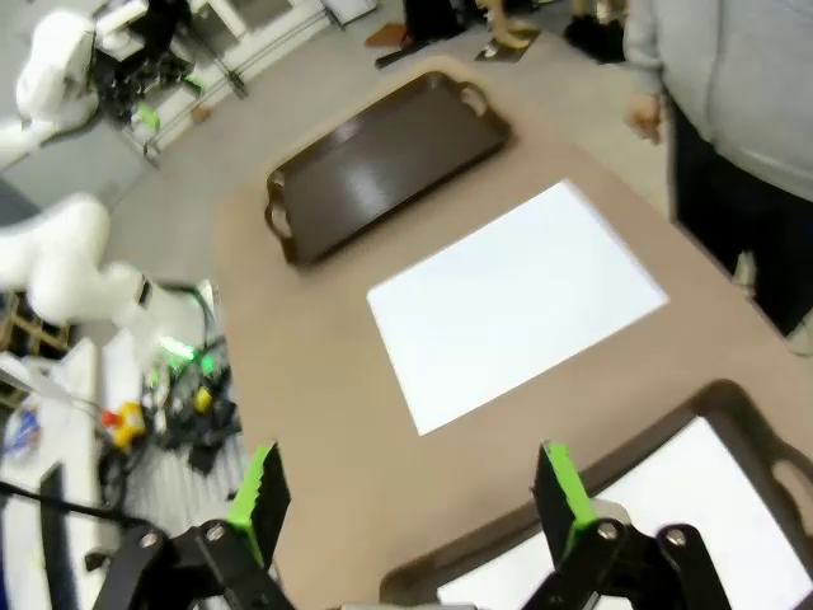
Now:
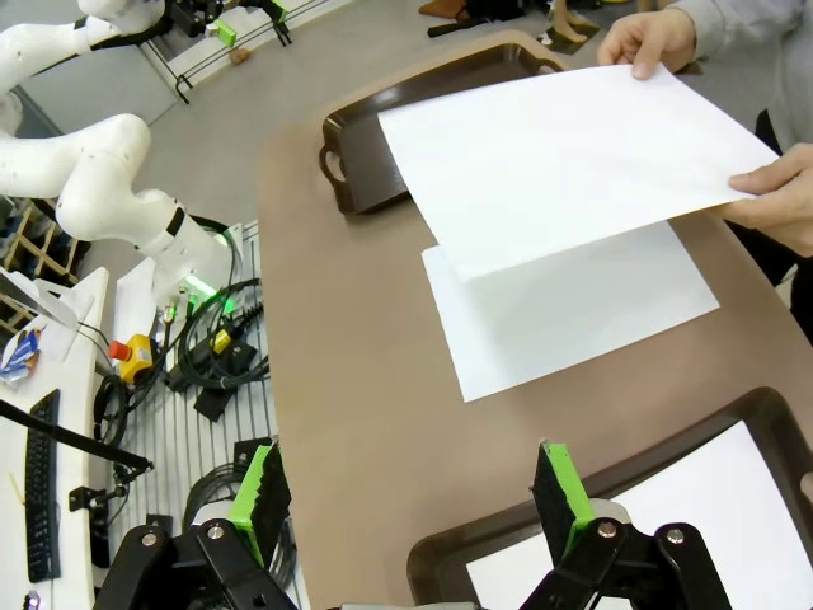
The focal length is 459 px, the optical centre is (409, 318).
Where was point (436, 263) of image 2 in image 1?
[381, 303]
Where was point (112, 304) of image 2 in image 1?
[102, 373]
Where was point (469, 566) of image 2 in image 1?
[440, 589]
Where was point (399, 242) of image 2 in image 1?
[346, 285]
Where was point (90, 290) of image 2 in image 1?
[79, 364]
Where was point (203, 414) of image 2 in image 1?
[196, 469]
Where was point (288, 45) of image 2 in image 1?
[245, 97]
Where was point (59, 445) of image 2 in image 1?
[68, 513]
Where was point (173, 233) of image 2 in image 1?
[142, 304]
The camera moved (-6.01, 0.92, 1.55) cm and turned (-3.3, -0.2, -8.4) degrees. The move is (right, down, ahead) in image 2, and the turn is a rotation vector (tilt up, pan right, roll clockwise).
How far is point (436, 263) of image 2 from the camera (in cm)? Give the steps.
Same point in image 1: (381, 303)
Lens distortion: small
Without the rotation = (381, 303) rotated by (3.3, 0.2, 8.4) degrees = (387, 273)
Shift in x = 387 - 436 = -49 px
Pixels from centre = 387 - 409 = -22 px
Depth = (focal length * move right - pixels from centre * move ahead) / shift = (459 * (-6.01) - (-22) * 1.55) / (-49) = (-2758.59 - (-34.1)) / (-49) = -2724.49 / (-49) = 55.6 cm
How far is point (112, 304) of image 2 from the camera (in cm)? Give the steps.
Same point in image 1: (102, 373)
Lens distortion: too large to triangulate
Depth by eye: about 103.3 cm
